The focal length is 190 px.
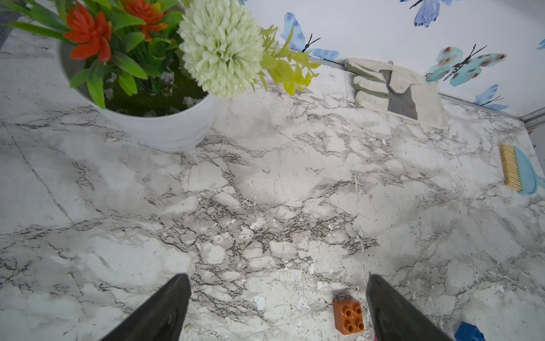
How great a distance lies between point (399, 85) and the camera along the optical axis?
1.412 feet

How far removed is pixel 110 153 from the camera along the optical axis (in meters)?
0.25

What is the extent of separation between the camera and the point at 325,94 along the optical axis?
0.37 metres

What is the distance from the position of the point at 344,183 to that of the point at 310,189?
0.217ft

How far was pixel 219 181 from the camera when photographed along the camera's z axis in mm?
275

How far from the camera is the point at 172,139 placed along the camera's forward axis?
199mm

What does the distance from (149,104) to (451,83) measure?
66.3 centimetres

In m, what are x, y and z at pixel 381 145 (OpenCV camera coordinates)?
(0.211, -0.052, 0.378)

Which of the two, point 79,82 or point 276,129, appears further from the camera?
point 276,129

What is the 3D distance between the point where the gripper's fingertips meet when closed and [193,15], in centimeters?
16.6

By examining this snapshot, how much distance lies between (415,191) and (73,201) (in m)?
0.53

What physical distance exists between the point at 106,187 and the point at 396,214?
442 mm

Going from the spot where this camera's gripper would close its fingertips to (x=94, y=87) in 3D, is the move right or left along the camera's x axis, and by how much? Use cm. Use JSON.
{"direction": "left", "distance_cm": 12.1}

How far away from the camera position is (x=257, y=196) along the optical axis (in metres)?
0.28

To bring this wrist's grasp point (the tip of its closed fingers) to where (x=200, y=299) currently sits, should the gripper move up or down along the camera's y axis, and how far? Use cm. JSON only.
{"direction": "down", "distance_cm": 9.1}

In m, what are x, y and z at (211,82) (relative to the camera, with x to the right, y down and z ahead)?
(-0.049, -0.066, 0.148)

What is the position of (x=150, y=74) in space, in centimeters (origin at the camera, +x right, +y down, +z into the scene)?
(-9.7, -7.2, 14.8)

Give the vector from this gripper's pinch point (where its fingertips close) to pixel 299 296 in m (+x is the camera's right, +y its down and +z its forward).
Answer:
(0.034, 0.107, 0.167)

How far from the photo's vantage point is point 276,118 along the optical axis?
1.080ft

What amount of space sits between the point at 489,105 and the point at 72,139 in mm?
932

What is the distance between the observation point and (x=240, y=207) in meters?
0.27

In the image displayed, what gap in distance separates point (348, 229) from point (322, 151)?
0.422ft

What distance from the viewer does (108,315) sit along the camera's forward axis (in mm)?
205

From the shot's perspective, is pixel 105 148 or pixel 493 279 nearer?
pixel 105 148

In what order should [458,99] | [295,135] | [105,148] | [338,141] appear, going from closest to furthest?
[105,148]
[295,135]
[338,141]
[458,99]

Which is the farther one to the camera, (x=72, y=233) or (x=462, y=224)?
(x=462, y=224)

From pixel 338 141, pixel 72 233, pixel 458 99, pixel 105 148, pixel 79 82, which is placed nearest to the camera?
pixel 79 82
